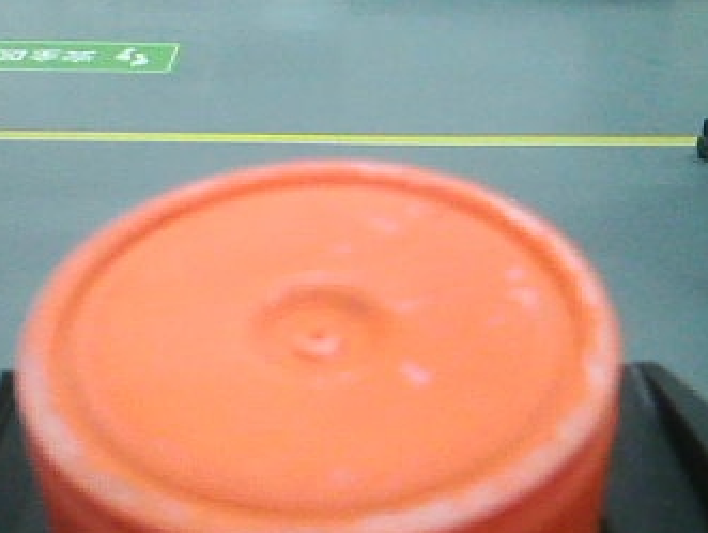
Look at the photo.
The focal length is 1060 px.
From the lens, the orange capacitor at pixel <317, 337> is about 0.08 meters away.
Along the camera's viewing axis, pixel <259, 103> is 2.93 meters out.
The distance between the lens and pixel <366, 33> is 3.49 meters.
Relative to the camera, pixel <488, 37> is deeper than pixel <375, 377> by 3.40 meters.
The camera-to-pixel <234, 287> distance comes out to 0.08 meters.
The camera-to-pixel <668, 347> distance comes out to 1.98 meters.
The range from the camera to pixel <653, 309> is 2.10 meters.
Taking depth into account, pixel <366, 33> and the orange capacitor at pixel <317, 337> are 3.50 meters apart.
